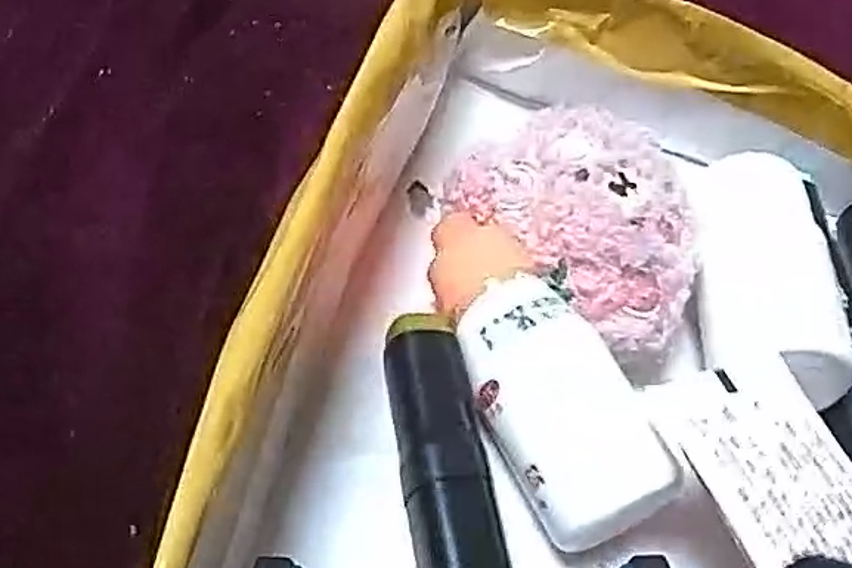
**If the photo is flipped horizontally, on which side of the orange-capped white bottle at (552, 421) would the tube at (804, 494) appear: left or right?**
left

**Poking the tube at (804, 494) so it moves away from the image's vertical centre line: left or right side?**
left

